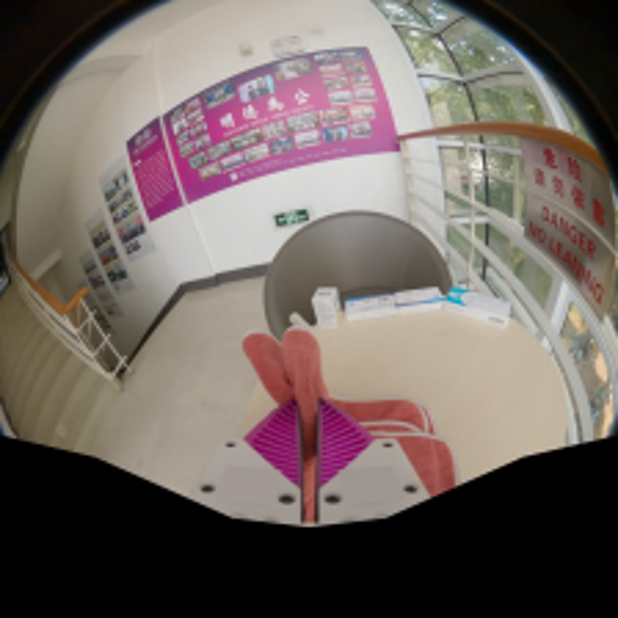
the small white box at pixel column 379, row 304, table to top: 2.2 centimeters
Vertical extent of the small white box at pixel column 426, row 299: 2.3 centimeters
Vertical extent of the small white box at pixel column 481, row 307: 2.5 centimeters
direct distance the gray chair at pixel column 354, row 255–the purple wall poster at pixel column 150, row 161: 261.0 centimeters
